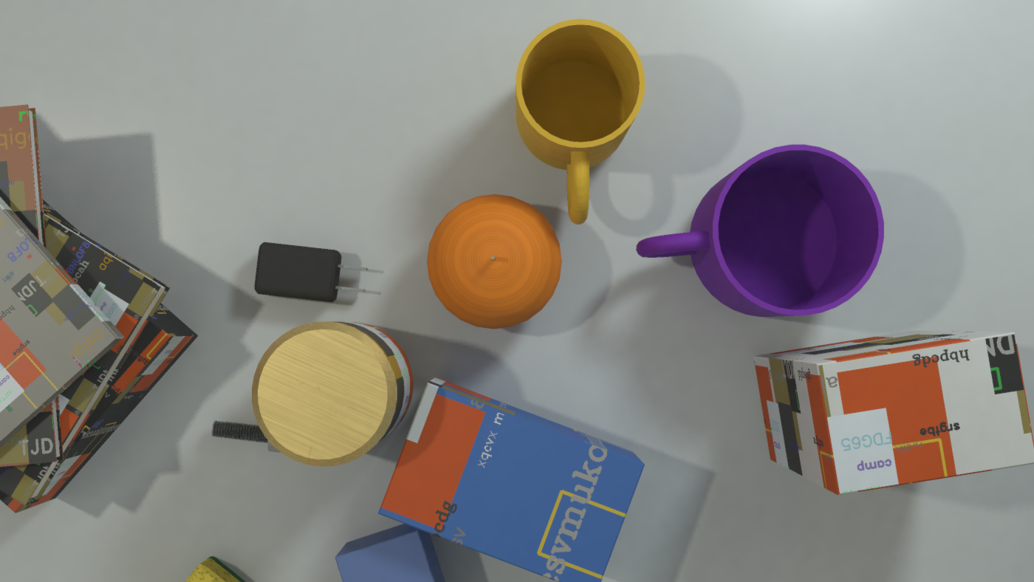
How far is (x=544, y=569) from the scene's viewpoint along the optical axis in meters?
0.660

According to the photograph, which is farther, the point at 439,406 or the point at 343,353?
the point at 439,406

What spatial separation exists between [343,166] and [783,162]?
25.9 cm

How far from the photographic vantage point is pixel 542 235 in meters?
0.676

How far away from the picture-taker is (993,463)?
57.6 centimetres

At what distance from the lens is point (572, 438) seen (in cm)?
66.2

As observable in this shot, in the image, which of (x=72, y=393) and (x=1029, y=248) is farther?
(x=1029, y=248)

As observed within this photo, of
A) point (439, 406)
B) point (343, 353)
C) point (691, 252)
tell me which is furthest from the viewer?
point (691, 252)

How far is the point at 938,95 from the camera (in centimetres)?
73.7

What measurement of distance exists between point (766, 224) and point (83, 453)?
16.55 inches

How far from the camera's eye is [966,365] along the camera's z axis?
577 mm

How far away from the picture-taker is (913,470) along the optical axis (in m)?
0.576

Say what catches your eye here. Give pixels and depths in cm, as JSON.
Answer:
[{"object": "charger", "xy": [300, 272], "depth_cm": 71.0}]

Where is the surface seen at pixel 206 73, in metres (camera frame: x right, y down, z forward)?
(-0.187, -0.131, 0.737)

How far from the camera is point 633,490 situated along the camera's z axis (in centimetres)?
66.1

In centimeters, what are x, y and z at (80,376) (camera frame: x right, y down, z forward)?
(-23.3, 4.5, 65.4)

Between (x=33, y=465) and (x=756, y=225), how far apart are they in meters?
0.428

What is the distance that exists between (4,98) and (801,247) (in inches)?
19.13
